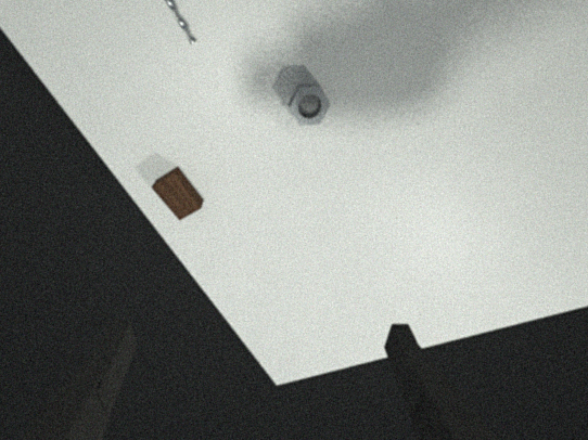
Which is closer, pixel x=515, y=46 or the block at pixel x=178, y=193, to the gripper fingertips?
block at pixel x=178, y=193
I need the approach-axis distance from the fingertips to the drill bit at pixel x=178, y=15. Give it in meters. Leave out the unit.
0.303
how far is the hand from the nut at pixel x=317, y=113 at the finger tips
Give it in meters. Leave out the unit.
0.303
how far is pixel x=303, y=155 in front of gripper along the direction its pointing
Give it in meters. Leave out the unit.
0.313
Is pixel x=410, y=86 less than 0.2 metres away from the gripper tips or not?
nope
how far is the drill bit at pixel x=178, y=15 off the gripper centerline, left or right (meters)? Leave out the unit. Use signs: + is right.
-0.082
